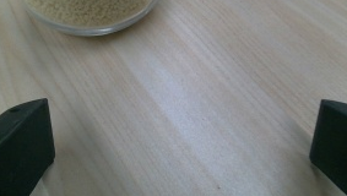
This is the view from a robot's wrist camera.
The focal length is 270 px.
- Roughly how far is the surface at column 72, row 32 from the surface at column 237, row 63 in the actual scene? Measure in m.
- 0.068 m
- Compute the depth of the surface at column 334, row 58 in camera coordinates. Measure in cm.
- 11.7 cm
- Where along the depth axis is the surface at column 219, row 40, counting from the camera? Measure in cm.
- 11.8 cm
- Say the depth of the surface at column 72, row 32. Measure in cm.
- 10.3 cm
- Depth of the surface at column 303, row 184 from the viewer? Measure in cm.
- 9.3 cm
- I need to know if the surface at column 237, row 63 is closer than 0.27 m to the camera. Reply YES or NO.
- YES
